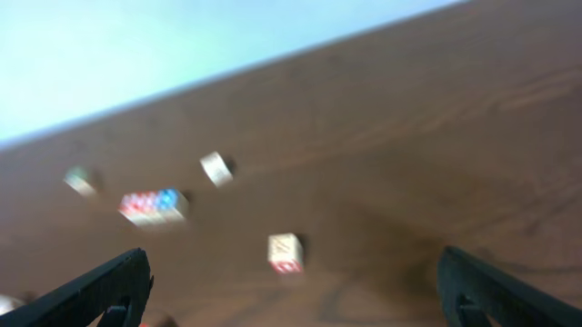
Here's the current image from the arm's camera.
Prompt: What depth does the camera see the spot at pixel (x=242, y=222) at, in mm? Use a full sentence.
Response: The estimated depth of the spot at pixel (x=242, y=222) from the camera is 402 millimeters.

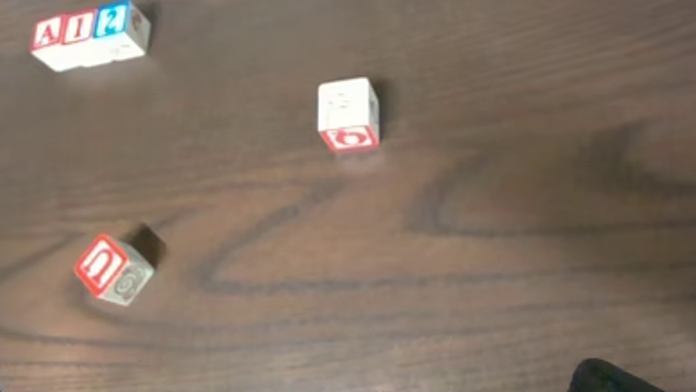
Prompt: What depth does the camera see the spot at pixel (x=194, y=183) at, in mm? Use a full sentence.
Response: The estimated depth of the spot at pixel (x=194, y=183) from the camera is 377 millimeters.

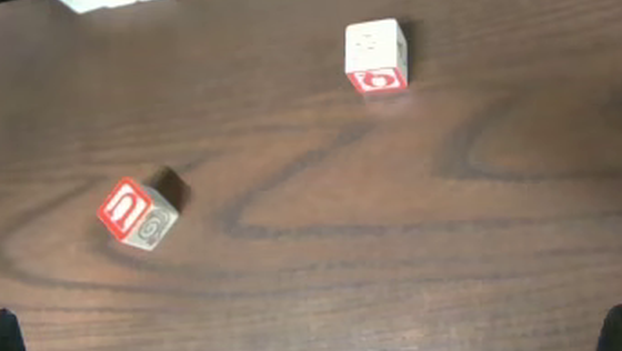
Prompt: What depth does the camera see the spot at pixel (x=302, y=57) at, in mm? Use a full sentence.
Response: The estimated depth of the spot at pixel (x=302, y=57) from the camera is 377 millimeters.

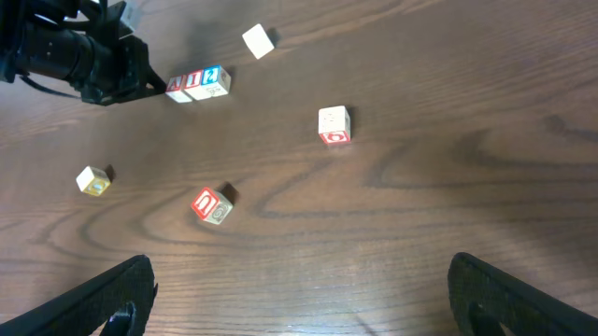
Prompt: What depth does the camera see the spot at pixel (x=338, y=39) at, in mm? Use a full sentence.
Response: The estimated depth of the spot at pixel (x=338, y=39) from the camera is 404 millimeters.

